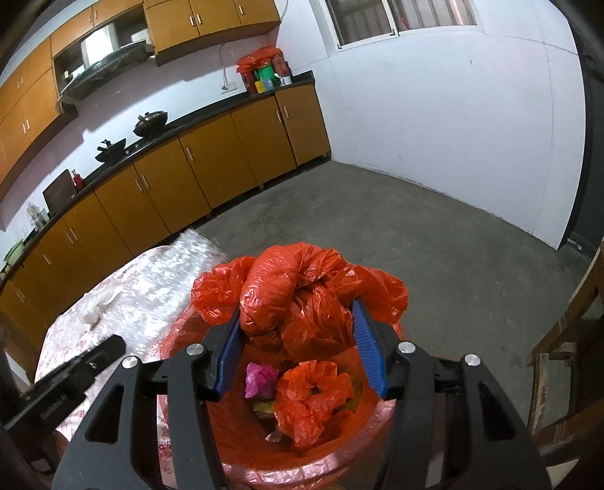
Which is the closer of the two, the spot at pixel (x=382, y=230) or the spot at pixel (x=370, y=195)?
the spot at pixel (x=382, y=230)
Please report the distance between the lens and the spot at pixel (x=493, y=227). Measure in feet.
approximately 2.9 ft
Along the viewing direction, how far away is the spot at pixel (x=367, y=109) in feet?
approximately 4.5 ft
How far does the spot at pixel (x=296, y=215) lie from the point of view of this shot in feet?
approximately 4.7 ft
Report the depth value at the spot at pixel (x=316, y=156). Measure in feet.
approximately 6.5 ft
